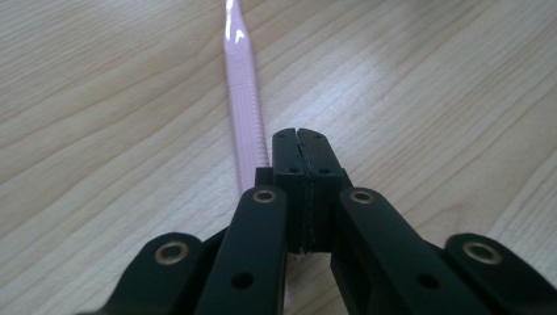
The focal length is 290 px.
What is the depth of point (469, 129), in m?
0.126
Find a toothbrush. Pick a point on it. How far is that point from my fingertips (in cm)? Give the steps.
Where the fingertips would meet: at (304, 162), depth ≈ 11.2 cm
Toothbrush: at (243, 99), depth ≈ 12.1 cm
Ahead = object depth − fingertip depth = 12.1 − 11.2 = 0.9 cm
Right of the fingertips ≈ -2.5 cm
Down from the fingertips ≈ -2.7 cm
Total distance = √(ahead² + right² + down²) = √(0.9² + (-2.5)² + (-2.7)²) = 3.8 cm
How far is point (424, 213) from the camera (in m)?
0.113
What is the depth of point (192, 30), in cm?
13.7
